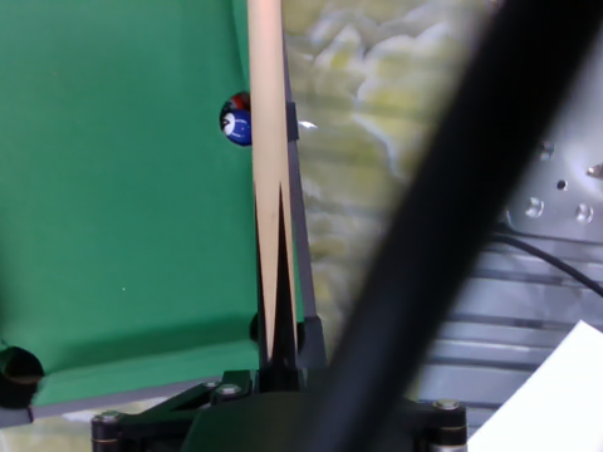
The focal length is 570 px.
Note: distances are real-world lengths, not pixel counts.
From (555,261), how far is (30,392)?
413 millimetres

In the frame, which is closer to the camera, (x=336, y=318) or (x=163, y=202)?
(x=163, y=202)

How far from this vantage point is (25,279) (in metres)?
0.36

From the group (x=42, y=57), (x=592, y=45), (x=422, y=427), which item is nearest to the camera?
(x=422, y=427)

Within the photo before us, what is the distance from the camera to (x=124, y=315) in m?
0.38

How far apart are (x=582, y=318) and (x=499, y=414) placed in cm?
13.9

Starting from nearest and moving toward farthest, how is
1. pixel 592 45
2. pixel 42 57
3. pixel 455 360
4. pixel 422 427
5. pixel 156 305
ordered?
pixel 422 427
pixel 42 57
pixel 156 305
pixel 592 45
pixel 455 360

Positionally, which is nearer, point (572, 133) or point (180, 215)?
point (180, 215)

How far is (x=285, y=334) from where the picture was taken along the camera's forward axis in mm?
164

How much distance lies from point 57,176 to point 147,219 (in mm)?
61

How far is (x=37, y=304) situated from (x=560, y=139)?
0.41 m

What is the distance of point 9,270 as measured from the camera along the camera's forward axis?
360mm

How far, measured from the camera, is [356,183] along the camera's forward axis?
45.1cm

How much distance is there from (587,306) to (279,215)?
1.450 feet

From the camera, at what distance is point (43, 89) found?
34.4 centimetres

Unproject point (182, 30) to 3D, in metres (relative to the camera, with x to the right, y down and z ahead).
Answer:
(-0.074, -0.121, 0.352)

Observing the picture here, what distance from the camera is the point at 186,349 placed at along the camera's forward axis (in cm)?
38.9

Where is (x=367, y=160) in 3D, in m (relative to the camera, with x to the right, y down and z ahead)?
(0.052, -0.052, 0.448)

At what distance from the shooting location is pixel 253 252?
15.34 inches

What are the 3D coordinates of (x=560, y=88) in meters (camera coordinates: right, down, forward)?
(0.206, -0.109, 0.462)

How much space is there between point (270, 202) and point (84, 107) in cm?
23.3

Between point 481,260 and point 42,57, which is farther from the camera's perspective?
point 481,260

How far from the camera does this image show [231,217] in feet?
1.25
